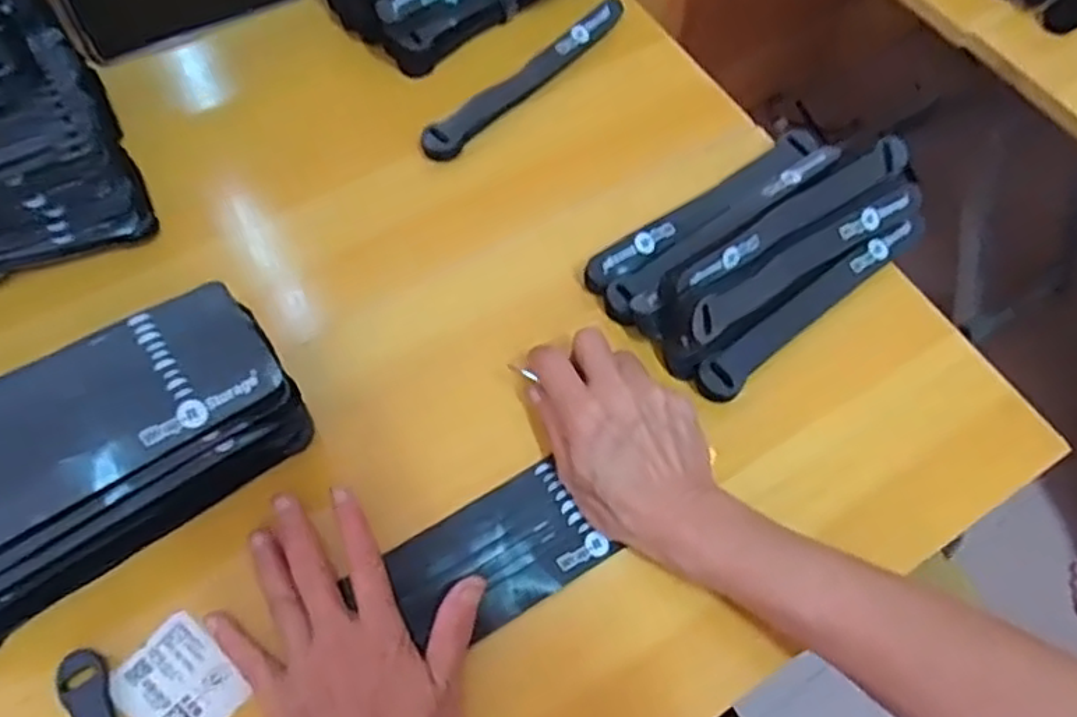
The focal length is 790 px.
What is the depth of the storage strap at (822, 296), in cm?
49.5
